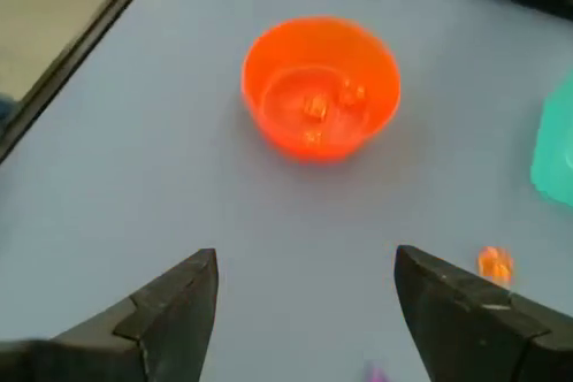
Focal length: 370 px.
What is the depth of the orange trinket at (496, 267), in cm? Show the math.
Physical size ≈ 2.4 cm
Opposite edges: (478, 267), (512, 267)
Apparent size = 512 − 478 = 34 px
Distance = focal length × physical size / apparent size = 370 × 2.4 / 34 = 26.1 cm
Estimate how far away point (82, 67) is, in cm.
33.2
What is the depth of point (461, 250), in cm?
27.9
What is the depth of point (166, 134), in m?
0.309
